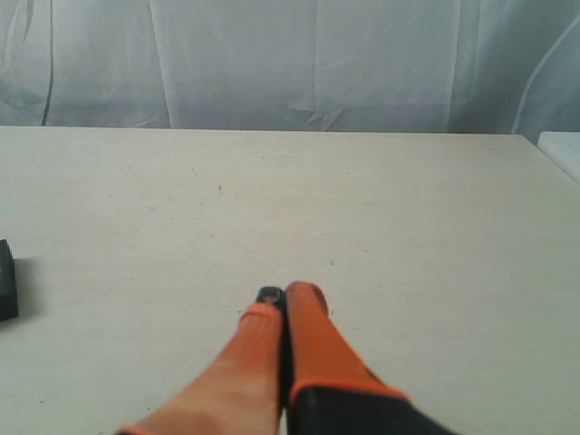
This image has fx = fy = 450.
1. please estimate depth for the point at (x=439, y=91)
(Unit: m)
Roughly 0.730 m from the viewpoint.
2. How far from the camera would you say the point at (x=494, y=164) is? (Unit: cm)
Its depth is about 61.6 cm.
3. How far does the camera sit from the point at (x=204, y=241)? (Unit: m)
Close to 0.454 m.
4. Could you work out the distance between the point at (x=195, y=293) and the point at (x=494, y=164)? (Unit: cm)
I'd say 44.6 cm.
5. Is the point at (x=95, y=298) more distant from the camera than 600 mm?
no
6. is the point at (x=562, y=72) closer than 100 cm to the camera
yes
